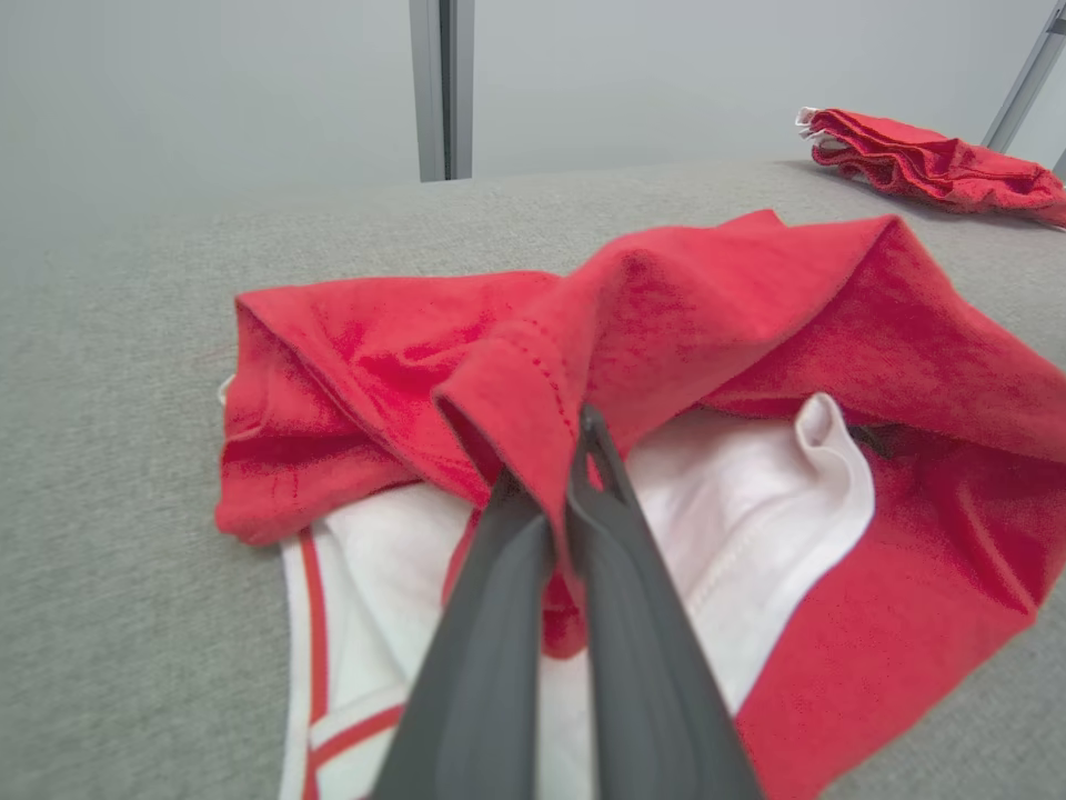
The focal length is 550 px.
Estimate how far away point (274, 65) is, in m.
0.513
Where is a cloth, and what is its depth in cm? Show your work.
Pixel: (968, 179)
Endpoints: (926, 201), (945, 137)
Span in the image = sqrt((945 - 926)**2 + (201 - 137)**2) = 67 px
True span ~ 4.7 cm
Distance from the camera = focal length * true span / span in the image = 550 * 4.7 / 67 = 38.6 cm
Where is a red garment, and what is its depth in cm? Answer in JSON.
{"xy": [741, 315], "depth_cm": 12.6}
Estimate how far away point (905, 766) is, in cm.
12.6
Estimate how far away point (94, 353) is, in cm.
18.3
